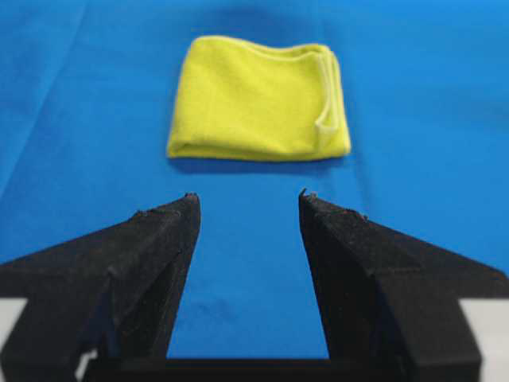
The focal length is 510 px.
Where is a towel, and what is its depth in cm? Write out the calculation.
Position in the image: (256, 100)
Opposite edges: (176, 97), (343, 102)
Apparent size = √((343 - 176)² + (102 - 97)²) = 167 px
Actual size ≈ 14.5 cm
Depth = focal length · actual size / apparent size = 510 · 14.5 / 167 = 44.3 cm
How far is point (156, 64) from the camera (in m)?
0.502
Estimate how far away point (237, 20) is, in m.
0.560
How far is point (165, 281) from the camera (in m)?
0.136
